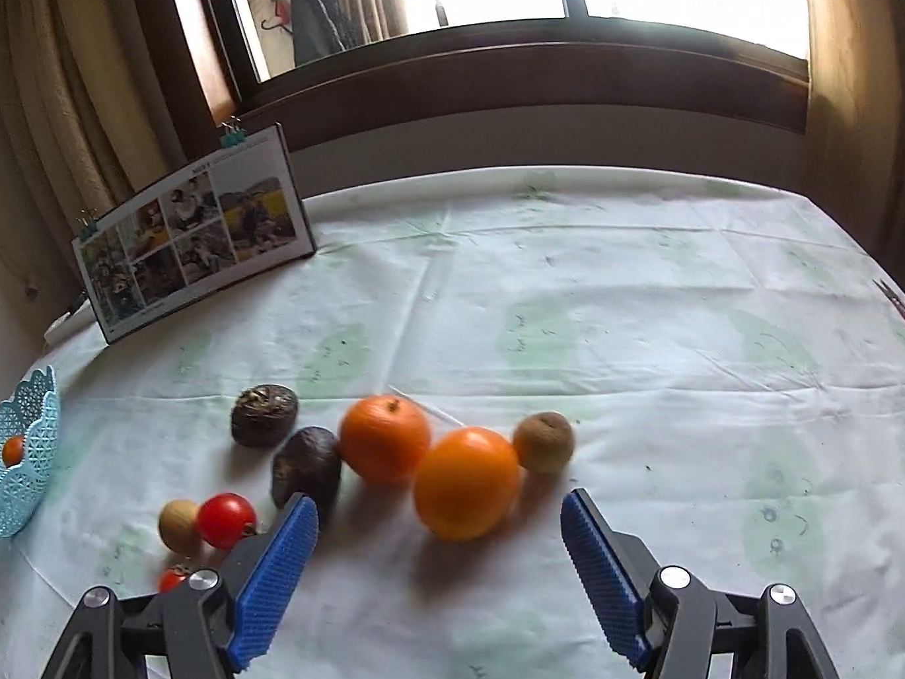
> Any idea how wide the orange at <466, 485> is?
about 4.3 centimetres
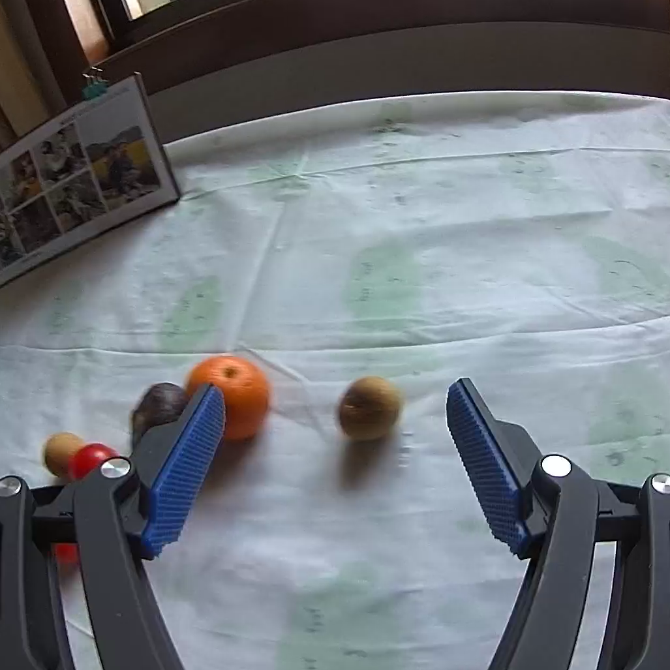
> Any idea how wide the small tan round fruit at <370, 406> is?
about 2.4 centimetres
